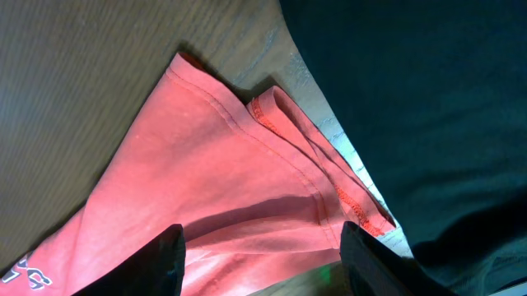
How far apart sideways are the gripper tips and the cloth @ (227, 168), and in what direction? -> Left by 0.028 m.
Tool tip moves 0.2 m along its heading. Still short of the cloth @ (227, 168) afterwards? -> Nope.
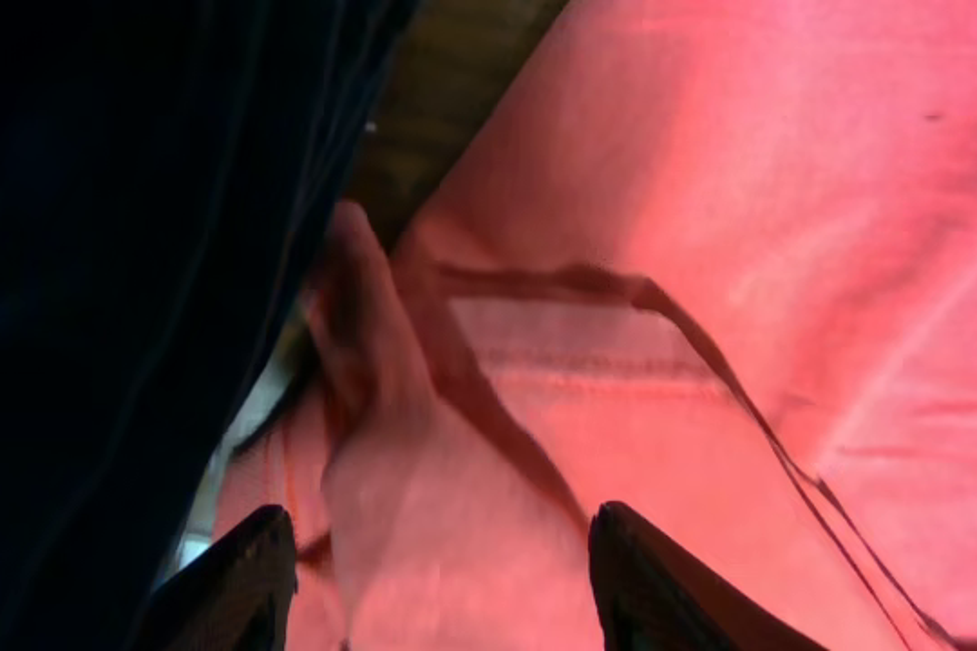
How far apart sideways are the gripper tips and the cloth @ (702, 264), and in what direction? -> Right by 0.071 m.
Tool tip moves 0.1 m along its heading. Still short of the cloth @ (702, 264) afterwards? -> Nope.
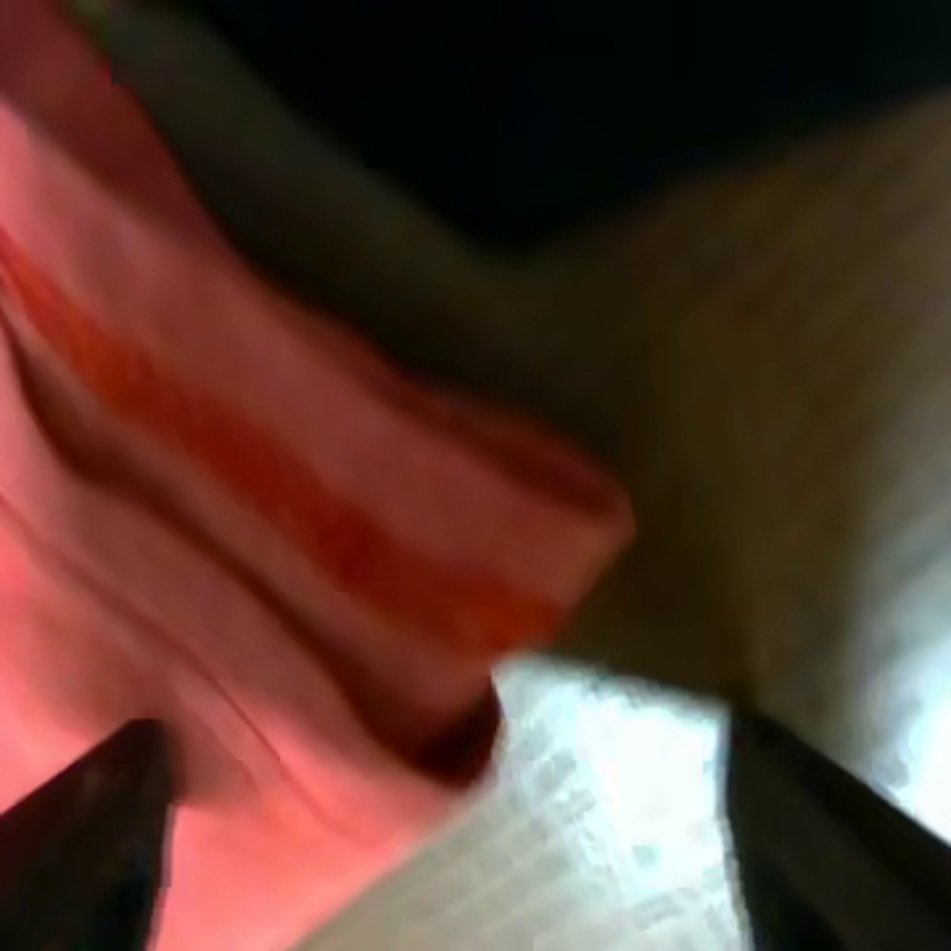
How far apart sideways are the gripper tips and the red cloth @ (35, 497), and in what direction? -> Left by 0.048 m.
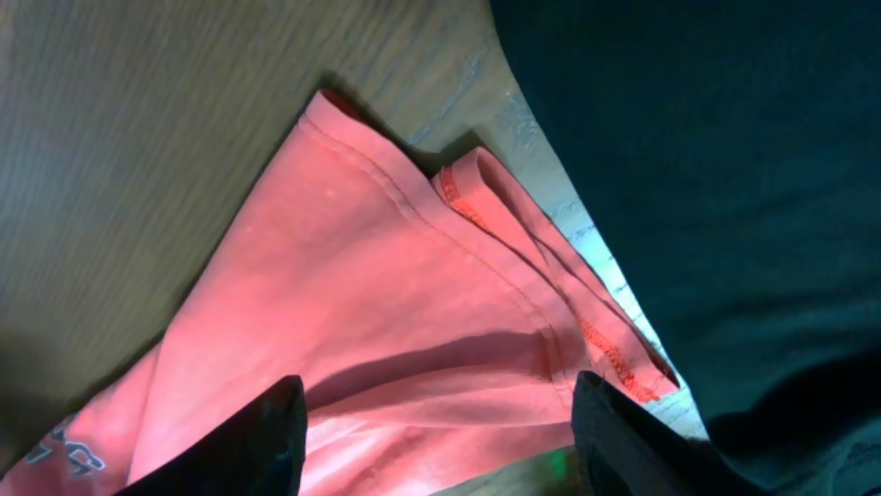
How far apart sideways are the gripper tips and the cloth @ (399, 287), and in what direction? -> Left by 0.019 m.
